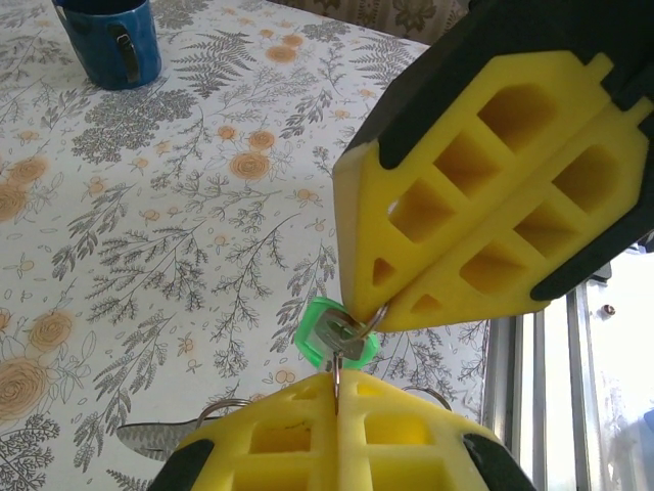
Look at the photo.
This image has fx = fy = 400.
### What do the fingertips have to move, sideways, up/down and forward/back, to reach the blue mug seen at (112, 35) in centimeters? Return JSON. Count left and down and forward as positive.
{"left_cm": 21.8, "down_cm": -8.9, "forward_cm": 37.0}

